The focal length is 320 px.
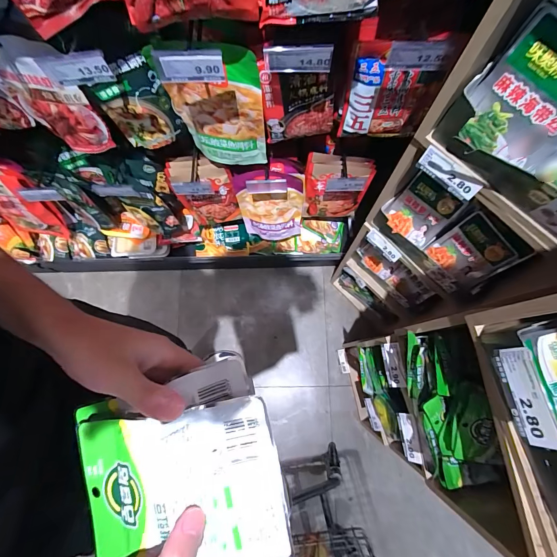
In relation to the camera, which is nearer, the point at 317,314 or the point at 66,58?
the point at 66,58

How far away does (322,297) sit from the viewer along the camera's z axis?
1.30 m

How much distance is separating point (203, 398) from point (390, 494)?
1167mm

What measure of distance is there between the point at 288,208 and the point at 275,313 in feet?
1.57

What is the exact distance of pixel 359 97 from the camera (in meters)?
0.61

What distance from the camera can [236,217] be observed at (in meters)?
1.04

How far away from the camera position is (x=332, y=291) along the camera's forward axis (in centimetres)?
129.9

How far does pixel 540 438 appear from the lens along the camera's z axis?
29.6 centimetres

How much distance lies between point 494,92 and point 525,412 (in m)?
0.34

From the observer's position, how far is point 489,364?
0.36 m

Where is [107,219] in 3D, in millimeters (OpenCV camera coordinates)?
(-539, -186, 1005)

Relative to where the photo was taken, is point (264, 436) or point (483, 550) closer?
point (264, 436)

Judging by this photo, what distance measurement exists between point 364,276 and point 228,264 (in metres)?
0.56

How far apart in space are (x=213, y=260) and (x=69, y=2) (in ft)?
2.75

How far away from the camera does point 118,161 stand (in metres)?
0.86

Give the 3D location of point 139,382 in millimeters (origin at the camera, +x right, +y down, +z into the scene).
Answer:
(-105, 79, 241)

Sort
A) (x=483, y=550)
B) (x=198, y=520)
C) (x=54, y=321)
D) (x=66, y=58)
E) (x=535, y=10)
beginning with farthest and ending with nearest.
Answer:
(x=483, y=550) → (x=66, y=58) → (x=535, y=10) → (x=54, y=321) → (x=198, y=520)

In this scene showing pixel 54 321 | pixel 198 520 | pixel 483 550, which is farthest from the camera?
pixel 483 550

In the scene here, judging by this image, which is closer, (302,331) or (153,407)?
(153,407)

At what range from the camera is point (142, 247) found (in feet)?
3.72

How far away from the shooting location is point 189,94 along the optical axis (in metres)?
0.61

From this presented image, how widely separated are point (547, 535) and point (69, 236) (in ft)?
4.44

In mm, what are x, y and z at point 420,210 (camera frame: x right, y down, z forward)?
(291, -139, 651)
